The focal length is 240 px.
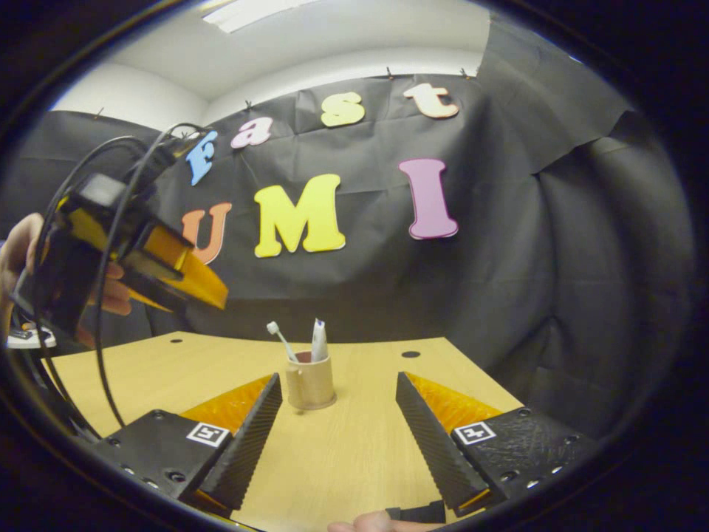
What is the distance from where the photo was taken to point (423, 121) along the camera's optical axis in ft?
2.401

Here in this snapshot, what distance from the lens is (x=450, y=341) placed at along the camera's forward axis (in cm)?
67.2

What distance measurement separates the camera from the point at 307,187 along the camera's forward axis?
2.686 ft

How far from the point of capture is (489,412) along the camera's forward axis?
8.0cm

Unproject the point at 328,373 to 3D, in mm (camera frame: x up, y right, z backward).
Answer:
(-210, -43, -365)

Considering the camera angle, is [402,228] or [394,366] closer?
[394,366]

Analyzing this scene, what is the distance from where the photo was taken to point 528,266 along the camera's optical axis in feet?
1.996

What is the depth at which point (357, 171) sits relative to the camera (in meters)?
0.779

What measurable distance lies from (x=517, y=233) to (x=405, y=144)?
51.8 centimetres

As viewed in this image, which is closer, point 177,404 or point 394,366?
point 177,404

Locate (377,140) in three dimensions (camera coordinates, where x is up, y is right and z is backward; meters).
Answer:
(0.543, 0.095, -0.775)

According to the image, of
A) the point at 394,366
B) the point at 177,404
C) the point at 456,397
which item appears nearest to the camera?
the point at 456,397

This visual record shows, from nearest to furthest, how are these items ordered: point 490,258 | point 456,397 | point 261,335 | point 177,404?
point 456,397, point 177,404, point 490,258, point 261,335

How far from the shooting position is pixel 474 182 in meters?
0.663

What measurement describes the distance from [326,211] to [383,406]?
680 millimetres

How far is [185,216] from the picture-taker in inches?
37.70

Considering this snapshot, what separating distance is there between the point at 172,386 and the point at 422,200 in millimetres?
878

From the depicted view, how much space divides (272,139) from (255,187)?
0.981 feet

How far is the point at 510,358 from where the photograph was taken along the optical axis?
1.974 ft

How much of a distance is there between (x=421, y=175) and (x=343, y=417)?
0.751 metres

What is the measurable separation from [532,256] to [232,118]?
1.659 metres

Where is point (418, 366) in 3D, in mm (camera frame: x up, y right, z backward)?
(-264, 153, -493)
